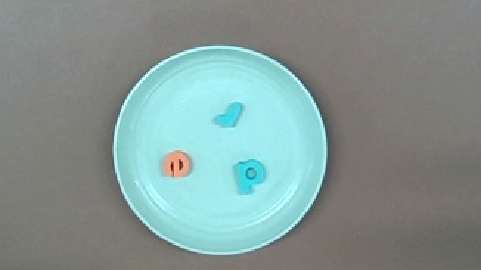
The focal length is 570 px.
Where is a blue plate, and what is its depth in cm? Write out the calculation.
Position in the image: (219, 142)
Edges: (114, 150), (326, 150)
Span in the image = 326 - 114 = 212 px
Physical span ≈ 19.8 cm
Distance = focal length × physical span / span in the image = 570 × 19.8 / 212 = 53.2 cm
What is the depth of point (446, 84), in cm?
54.8
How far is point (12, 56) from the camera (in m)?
0.543
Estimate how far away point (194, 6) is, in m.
0.537
